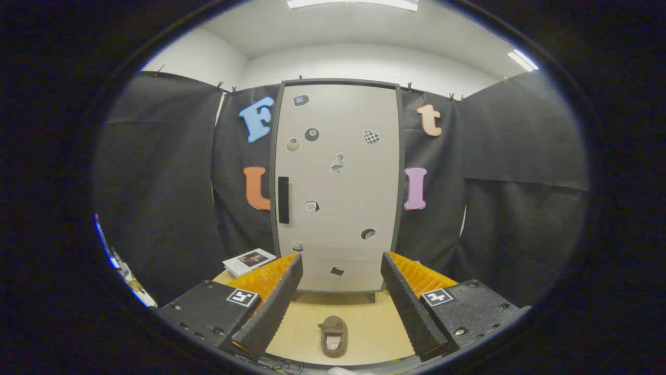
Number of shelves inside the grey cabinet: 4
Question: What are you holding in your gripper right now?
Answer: Nothing, the gripper is open and empty.

Question: Need depth of the white booklet @ x=248, y=261 from the camera. I need it in cm. Number only.
Answer: 66.3

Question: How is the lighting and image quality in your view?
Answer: The scene is lit by ceiling lights and fairly clear, with strong fisheye distortion and dark edges.

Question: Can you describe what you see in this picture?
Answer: My open gripper faces a tall light grey cabinet covered in stickers, with colourful letters on the dark curtains on either side and a brown shoe on the wooden surface in front.

Question: Please identify which of the black vertical handle @ x=283, y=200 and the spot at pixel x=406, y=79 is nearest the camera.
Answer: black vertical handle @ x=283, y=200

Question: Straight-line distance, the white booklet @ x=248, y=261 to the black vertical handle @ x=283, y=200? I need it in cm. Number only.
Answer: 51.8

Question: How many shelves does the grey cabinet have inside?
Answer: 4 shelves

Question: How far away from the viewer does the tall light grey shoe cabinet @ x=338, y=182 sit? I need it in cm. Number only.
Answer: 44.2

